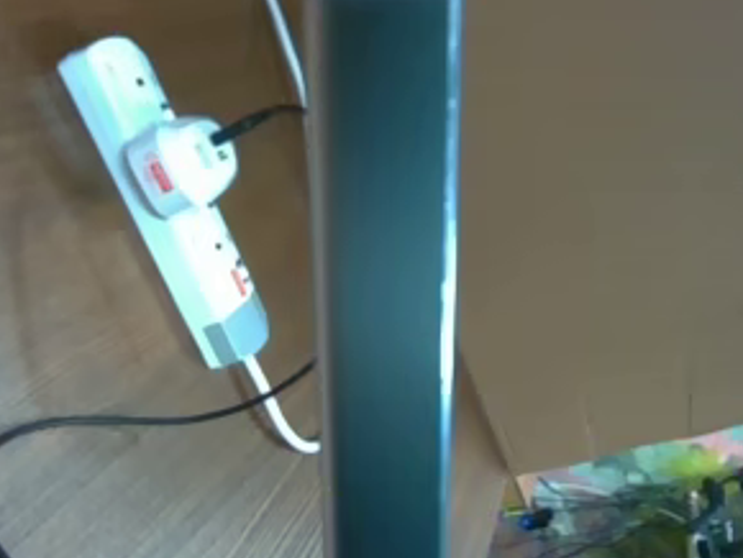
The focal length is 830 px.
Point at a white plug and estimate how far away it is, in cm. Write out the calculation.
Location: (185, 170)
Edges: (138, 185), (220, 144)
Size in the image = sqrt((220 - 138)^2 + (185 - 144)^2) = 92 px
Actual size: about 5.4 cm
Depth = focal length * actual size / size in the image = 830 * 5.4 / 92 = 48.7 cm
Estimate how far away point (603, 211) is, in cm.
83.7
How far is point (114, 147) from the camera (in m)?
0.477
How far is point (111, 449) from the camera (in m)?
0.436
